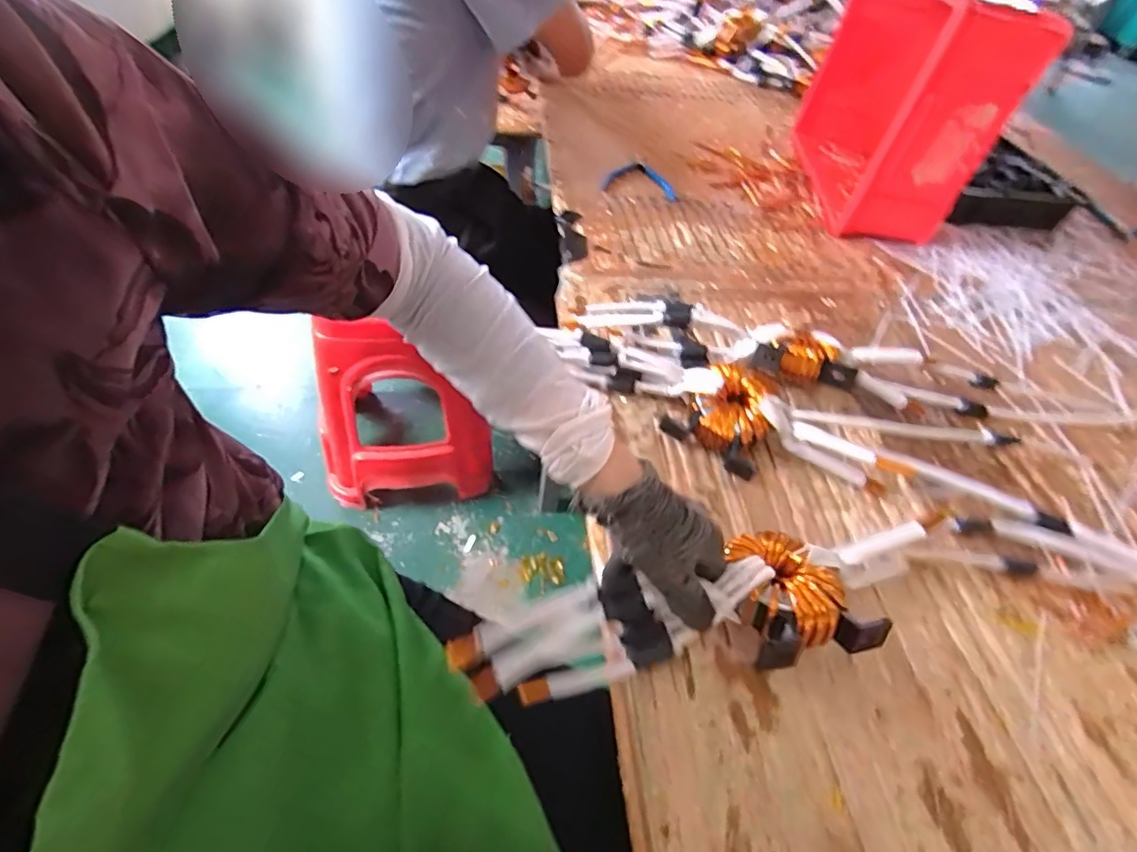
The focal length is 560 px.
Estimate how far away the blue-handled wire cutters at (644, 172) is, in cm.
90.7
